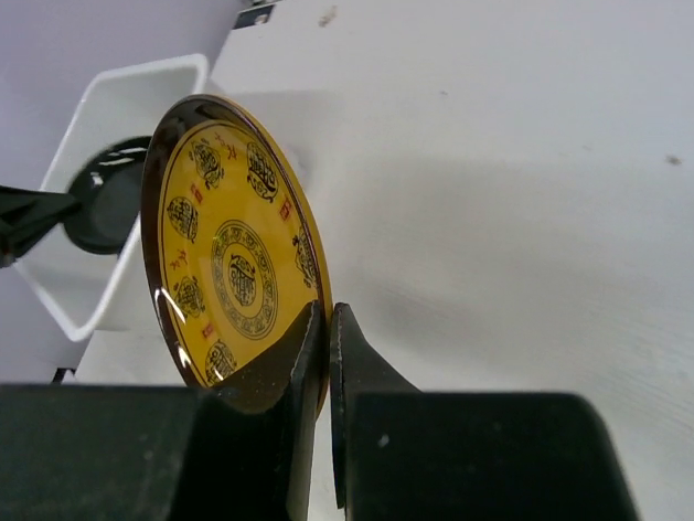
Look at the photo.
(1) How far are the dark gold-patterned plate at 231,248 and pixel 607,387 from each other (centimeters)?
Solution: 23.8 cm
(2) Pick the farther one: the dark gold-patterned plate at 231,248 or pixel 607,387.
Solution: pixel 607,387
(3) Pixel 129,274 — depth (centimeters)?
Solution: 35.5 cm
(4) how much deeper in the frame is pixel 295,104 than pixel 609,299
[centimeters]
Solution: 29.3 cm
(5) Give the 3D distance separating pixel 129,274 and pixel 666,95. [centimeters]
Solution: 42.3 cm
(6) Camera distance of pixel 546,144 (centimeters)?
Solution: 33.7 cm
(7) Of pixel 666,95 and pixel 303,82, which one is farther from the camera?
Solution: pixel 303,82
